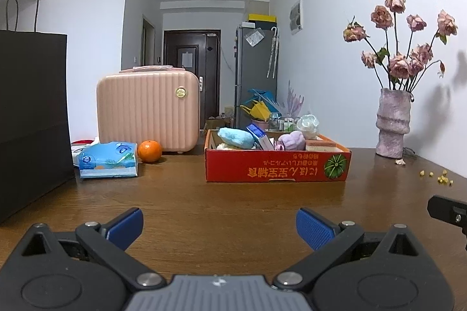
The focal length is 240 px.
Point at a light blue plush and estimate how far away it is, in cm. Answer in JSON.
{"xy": [234, 137], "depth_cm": 52.1}
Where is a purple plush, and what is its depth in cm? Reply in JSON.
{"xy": [292, 141], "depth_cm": 55.4}
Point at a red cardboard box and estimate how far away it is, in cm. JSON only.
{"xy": [278, 166], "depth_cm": 48.8}
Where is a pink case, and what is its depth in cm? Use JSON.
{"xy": [148, 110], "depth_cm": 64.3}
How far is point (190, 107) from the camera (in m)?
0.649
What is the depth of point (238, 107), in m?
3.258
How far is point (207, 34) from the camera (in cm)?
455.8
